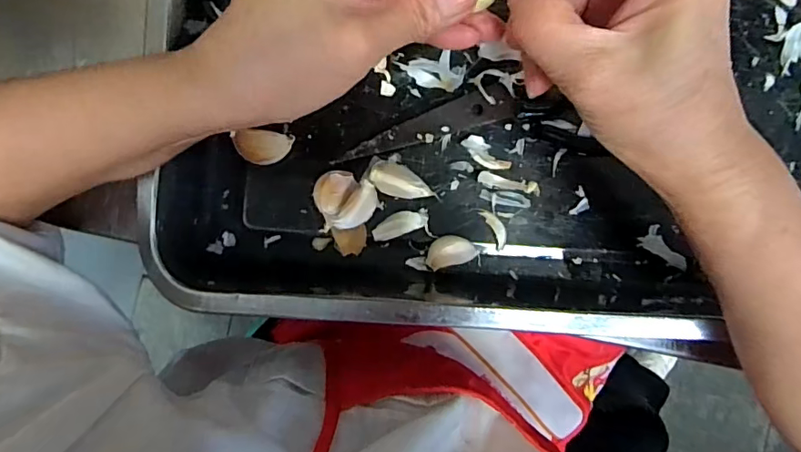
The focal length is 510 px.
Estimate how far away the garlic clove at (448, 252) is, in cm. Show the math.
Edge pixels: (425, 262), (478, 250)
Real size ~ 3.3 cm
Apparent size = sqrt((478 - 425)**2 + (262 - 250)**2) = 54 px
Distance = focal length * real size / apparent size = 510 * 3.3 / 54 = 31.2 cm
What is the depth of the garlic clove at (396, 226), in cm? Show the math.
Edge pixels: (372, 236), (427, 215)
Real size ~ 3.6 cm
Apparent size = sqrt((427 - 372)**2 + (236 - 215)**2) = 59 px
Distance = focal length * real size / apparent size = 510 * 3.6 / 59 = 31.1 cm
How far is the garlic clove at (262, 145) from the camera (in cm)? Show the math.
Edge pixels: (230, 135), (293, 143)
Real size ~ 3.8 cm
Apparent size = sqrt((293 - 230)**2 + (143 - 135)**2) = 64 px
Distance = focal length * real size / apparent size = 510 * 3.8 / 64 = 30.3 cm
